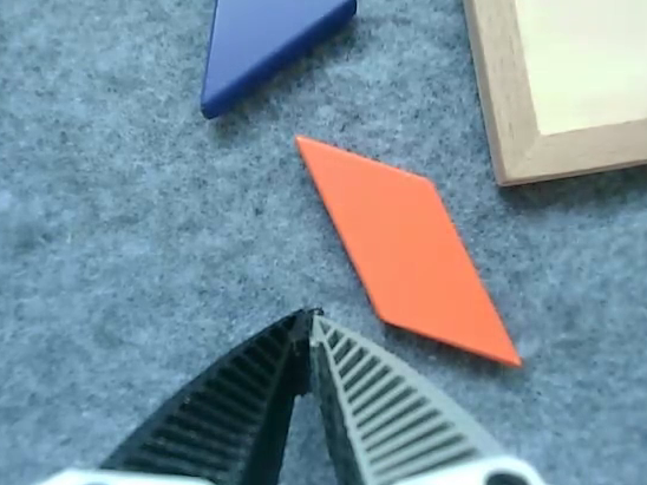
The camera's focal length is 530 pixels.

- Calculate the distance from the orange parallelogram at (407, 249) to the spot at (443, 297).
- approx. 0.014 meters
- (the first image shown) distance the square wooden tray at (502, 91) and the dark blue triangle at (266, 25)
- approx. 0.058 meters
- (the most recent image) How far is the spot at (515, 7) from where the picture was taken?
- approx. 0.126 meters
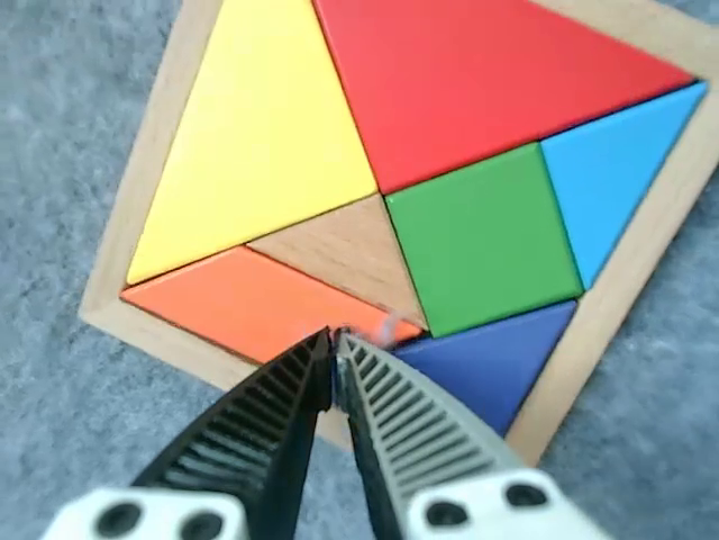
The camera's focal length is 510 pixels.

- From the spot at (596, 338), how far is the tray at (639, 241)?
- approx. 0.024 meters
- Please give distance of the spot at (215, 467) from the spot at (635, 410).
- approx. 0.101 meters
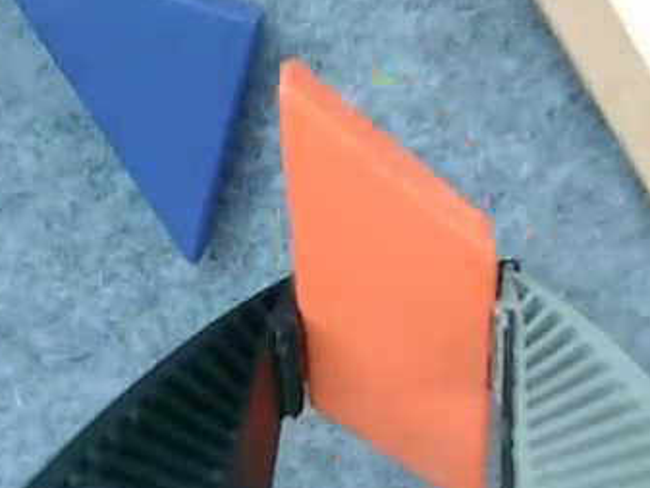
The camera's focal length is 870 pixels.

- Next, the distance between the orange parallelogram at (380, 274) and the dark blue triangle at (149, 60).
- approx. 0.055 meters
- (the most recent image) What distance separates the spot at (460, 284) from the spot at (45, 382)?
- approx. 0.100 meters
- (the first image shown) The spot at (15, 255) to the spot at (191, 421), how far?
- approx. 0.078 meters
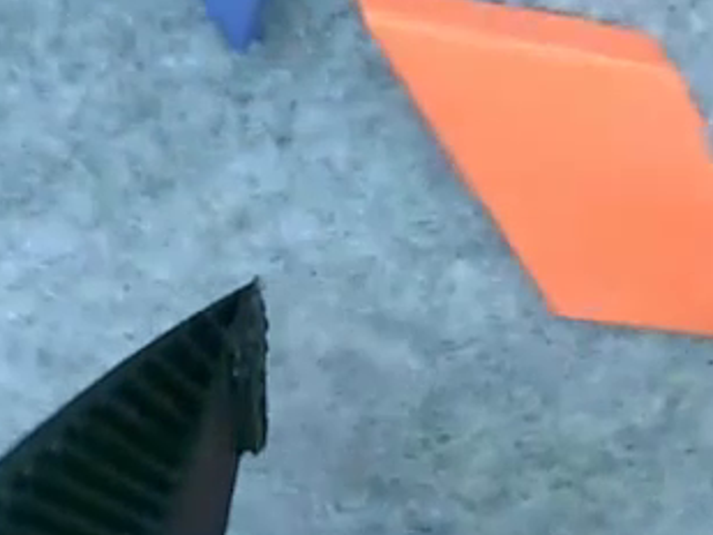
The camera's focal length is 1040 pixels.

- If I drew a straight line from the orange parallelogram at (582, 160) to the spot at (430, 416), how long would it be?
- approx. 0.052 meters
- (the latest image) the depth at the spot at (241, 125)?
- approx. 0.118 meters
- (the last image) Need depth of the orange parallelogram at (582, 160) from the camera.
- approx. 0.114 meters
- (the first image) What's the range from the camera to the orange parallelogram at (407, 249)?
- approx. 0.122 meters
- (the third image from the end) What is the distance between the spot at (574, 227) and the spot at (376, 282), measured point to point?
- approx. 0.046 meters
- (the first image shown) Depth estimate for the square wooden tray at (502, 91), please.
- approx. 0.123 meters
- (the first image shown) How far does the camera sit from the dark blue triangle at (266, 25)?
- approx. 0.128 meters
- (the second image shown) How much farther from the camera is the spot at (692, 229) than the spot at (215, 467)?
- approx. 0.034 meters
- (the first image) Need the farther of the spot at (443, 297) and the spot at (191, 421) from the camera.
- the spot at (443, 297)
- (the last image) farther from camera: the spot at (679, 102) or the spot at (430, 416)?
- the spot at (430, 416)
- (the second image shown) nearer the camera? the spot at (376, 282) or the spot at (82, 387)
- the spot at (376, 282)
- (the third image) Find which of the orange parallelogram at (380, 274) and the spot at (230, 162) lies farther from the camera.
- the spot at (230, 162)
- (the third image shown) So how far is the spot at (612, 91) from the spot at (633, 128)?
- approx. 0.008 meters
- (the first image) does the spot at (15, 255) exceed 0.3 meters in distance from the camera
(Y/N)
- N
